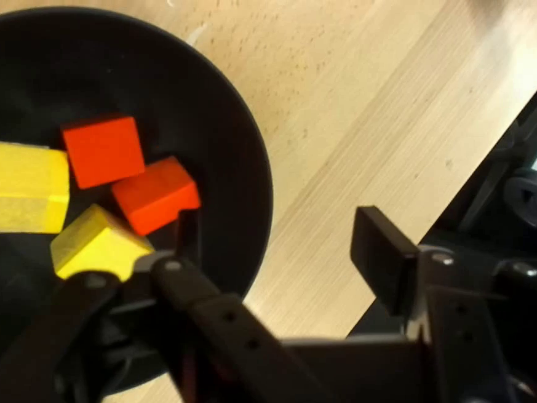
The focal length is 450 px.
- In the real world, how wide is the red-orange block at (106, 152)? Give it in centimeters. Reply in plain English.
- Close to 3.5 cm.
- Please tell me the depth of the yellow block at (18, 186) as seen from the camera. Give it in centimeters. Reply in plain English.
- 20.1 cm, roughly.
- Distance between the yellow block at (18, 186) and the red-orange block at (106, 152) please
Give it in centimeters. Reply in plain English.
- Estimated: 4.5 cm.
